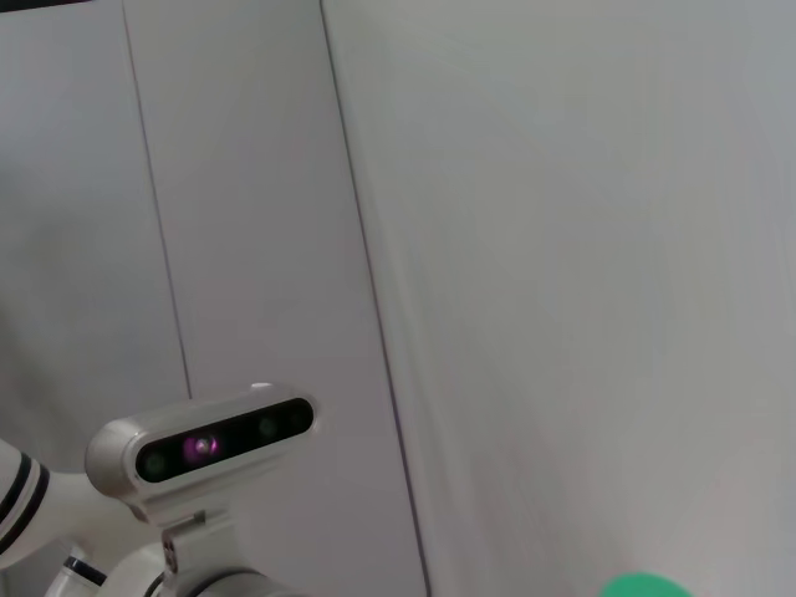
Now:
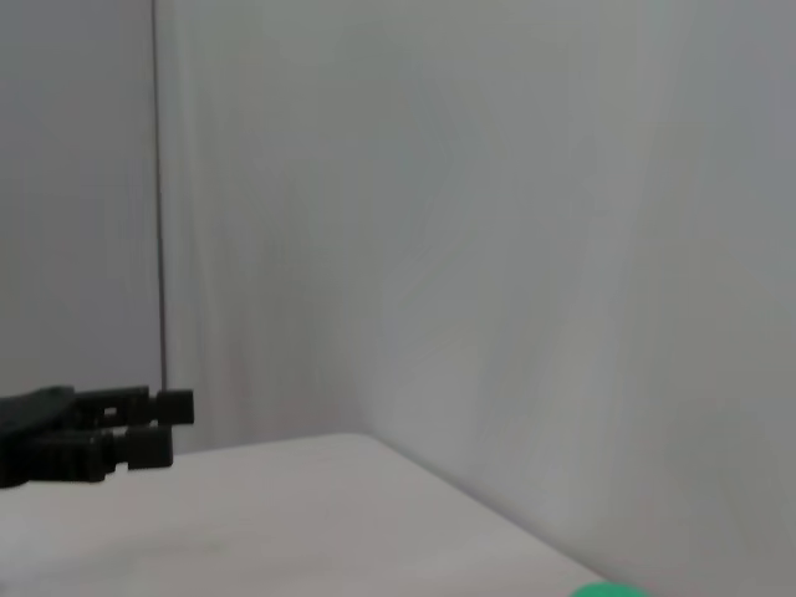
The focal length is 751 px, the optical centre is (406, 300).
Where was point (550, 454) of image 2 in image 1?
out of view
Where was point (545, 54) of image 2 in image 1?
[766, 181]
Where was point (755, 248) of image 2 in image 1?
out of view
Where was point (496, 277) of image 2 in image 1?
[765, 410]
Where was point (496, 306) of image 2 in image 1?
[772, 440]
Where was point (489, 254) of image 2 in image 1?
[751, 386]
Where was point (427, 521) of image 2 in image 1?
out of view
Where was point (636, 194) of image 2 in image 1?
out of view
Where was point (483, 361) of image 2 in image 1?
[770, 500]
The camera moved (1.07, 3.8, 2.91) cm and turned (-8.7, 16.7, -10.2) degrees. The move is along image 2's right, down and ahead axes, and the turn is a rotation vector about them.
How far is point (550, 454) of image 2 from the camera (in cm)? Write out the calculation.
In image 1: out of view, so can't triangulate
Estimated depth: about 54.5 cm
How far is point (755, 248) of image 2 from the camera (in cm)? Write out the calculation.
In image 1: out of view, so can't triangulate
Estimated depth: about 40.6 cm
